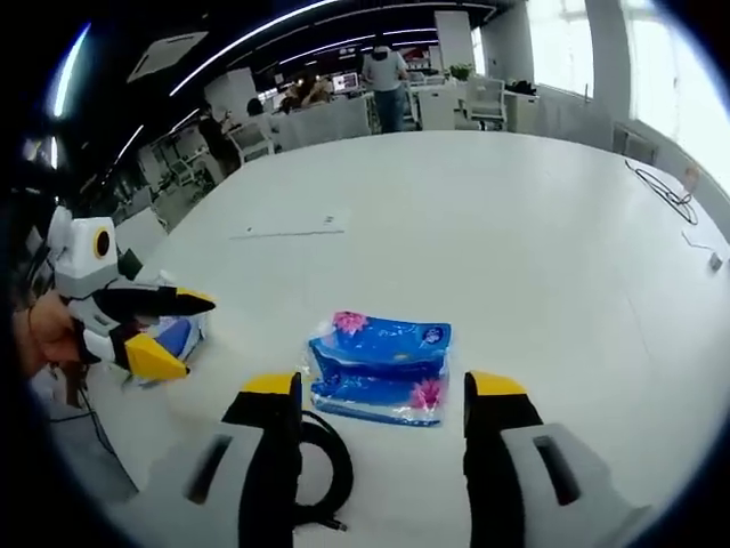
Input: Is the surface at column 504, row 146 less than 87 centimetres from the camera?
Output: Yes
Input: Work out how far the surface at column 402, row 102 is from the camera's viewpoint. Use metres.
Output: Roughly 2.167 metres.
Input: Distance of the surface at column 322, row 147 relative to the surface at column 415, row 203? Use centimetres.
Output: Somewhere around 61.0 centimetres.
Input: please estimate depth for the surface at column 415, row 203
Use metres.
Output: Roughly 0.421 metres.
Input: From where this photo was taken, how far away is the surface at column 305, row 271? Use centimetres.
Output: Estimated at 34.5 centimetres.
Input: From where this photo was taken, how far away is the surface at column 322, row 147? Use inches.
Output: About 32.9 inches.
